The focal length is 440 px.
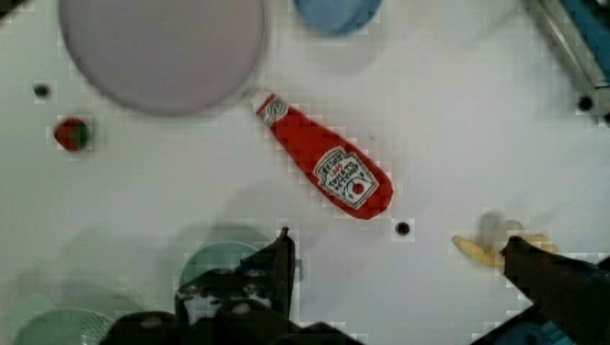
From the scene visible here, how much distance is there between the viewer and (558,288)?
0.137 m

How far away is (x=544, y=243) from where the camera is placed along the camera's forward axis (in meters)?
0.471

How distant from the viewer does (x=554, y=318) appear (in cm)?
13.8

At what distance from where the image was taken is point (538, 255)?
0.149 m
